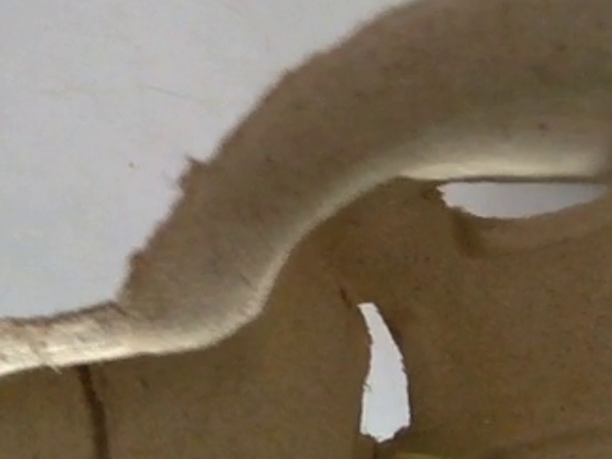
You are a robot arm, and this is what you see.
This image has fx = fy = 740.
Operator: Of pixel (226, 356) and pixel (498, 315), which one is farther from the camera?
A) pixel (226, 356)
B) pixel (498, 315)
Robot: B
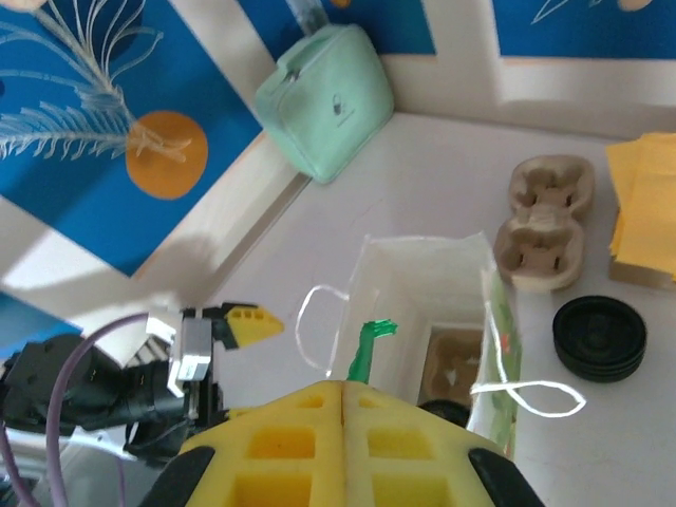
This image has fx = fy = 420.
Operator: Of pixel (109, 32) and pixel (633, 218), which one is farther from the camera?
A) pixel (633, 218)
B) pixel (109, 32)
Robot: B
